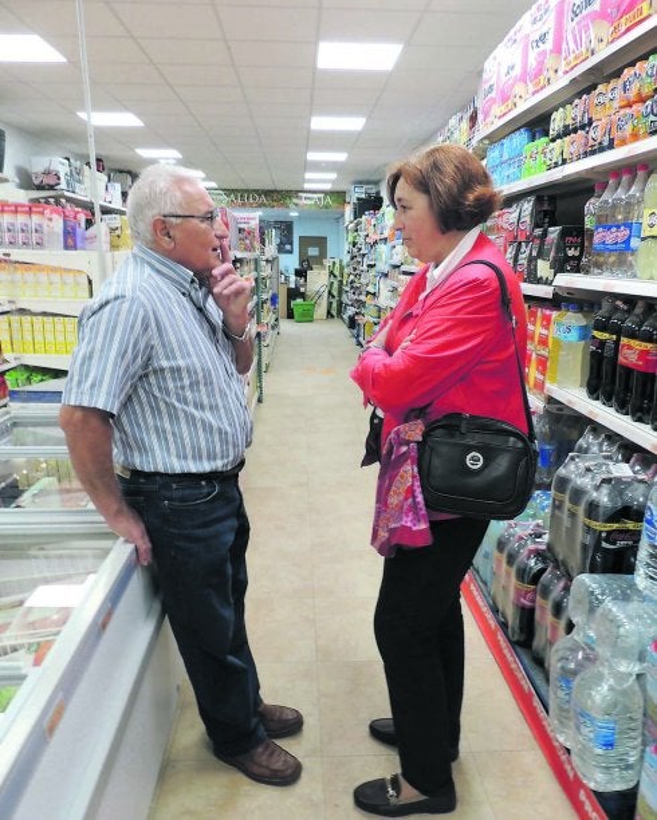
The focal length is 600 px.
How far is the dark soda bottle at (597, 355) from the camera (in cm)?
226.0
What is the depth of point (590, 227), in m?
2.404
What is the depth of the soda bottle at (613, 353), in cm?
215.4
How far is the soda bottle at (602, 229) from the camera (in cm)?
226.4
